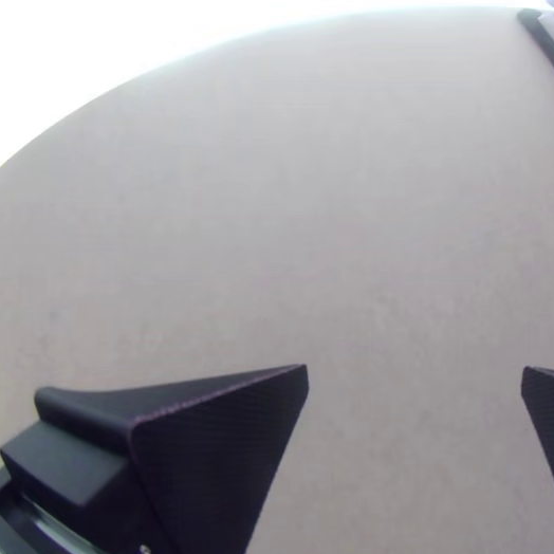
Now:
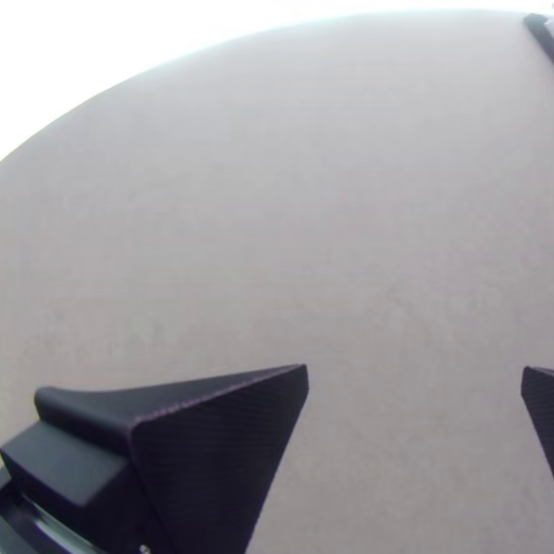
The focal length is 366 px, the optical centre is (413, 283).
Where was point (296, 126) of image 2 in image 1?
[282, 127]
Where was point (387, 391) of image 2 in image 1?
[371, 390]
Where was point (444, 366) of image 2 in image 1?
[430, 365]
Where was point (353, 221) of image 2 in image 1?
[337, 220]
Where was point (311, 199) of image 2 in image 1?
[295, 199]
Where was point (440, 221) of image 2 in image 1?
[426, 218]
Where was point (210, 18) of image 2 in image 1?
[200, 23]
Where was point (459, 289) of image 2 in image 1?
[446, 286]
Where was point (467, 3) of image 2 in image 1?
[459, 0]
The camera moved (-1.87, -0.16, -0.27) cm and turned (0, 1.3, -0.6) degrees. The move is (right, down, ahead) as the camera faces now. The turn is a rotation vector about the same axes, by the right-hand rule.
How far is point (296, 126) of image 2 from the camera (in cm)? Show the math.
Same point in image 1: (282, 127)
Lens distortion: too large to triangulate
Estimated depth: about 28.5 cm
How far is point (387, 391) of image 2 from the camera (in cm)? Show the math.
Same point in image 1: (371, 390)
Lens distortion: small
With the camera's turn undone = (371, 390) rotated by (0, -1.3, 0.6) degrees = (361, 390)
Shift in x = 361 - 387 = -26 px
Pixels from centre = 361 - 413 = -52 px
Depth = (focal length * move right - pixels from centre * move ahead) / shift = (366 * (-1.87) - (-52) * (-0.27)) / (-26) = (-684.42 - 14.04) / (-26) = -698.46 / (-26) = 26.9 cm
